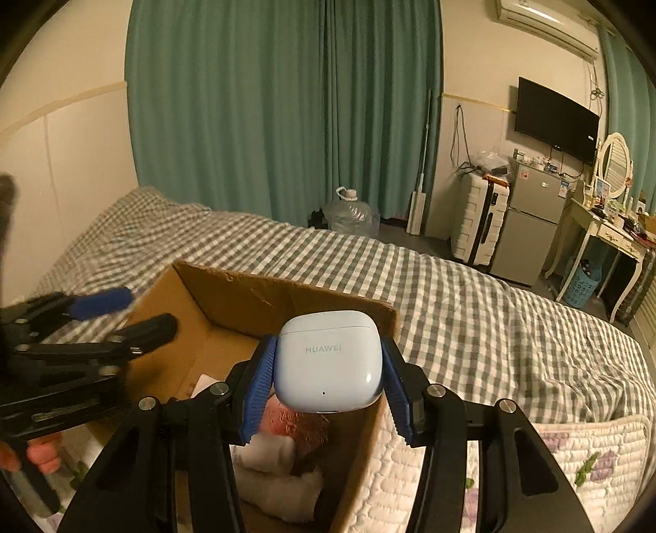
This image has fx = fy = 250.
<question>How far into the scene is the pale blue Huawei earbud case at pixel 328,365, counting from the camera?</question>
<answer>Approx. 9.8 cm.</answer>
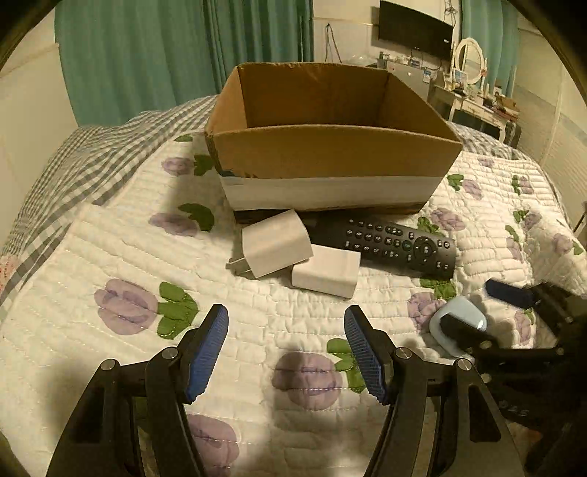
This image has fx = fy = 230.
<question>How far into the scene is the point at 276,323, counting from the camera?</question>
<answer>Approx. 16.1 cm.</answer>
